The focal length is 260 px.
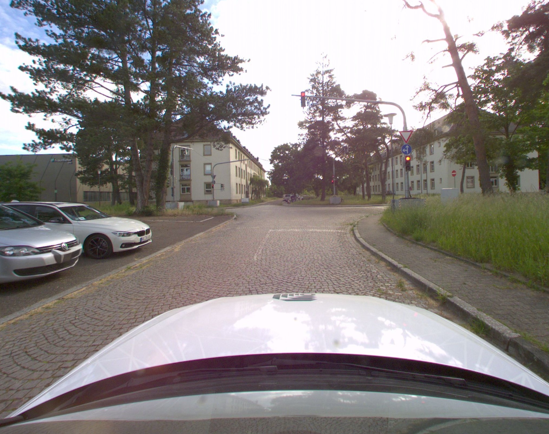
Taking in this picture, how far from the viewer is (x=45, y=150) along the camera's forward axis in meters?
17.3

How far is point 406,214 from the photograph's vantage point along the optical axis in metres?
9.57

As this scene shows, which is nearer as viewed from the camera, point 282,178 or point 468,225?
point 468,225

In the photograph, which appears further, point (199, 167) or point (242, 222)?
point (199, 167)

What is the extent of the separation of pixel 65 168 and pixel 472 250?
62107 millimetres

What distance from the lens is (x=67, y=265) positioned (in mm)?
5569

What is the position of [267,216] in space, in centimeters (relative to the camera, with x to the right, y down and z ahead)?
(-47, -6, 1921)

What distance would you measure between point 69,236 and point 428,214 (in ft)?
31.0

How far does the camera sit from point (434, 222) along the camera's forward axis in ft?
25.2

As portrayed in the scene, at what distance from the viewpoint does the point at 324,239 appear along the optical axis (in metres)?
9.05

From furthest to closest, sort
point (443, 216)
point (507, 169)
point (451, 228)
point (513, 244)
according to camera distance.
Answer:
point (507, 169)
point (443, 216)
point (451, 228)
point (513, 244)

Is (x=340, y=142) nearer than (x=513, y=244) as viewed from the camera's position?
No

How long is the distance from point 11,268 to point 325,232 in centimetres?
880

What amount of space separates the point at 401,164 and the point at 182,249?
69.2 meters

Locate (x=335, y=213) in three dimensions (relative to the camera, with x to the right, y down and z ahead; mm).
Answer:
(4863, -279, 20640)

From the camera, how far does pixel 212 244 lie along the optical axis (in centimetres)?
870

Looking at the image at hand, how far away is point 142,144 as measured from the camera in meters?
23.9

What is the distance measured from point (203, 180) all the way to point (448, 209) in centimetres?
4532

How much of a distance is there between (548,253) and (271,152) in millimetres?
56838

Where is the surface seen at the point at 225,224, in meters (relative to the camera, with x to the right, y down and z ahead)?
(-2.77, 0.41, 15.45)

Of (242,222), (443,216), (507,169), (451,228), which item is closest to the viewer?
(451,228)

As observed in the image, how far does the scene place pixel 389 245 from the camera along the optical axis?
283 inches

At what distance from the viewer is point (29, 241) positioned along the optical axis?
16.5 ft
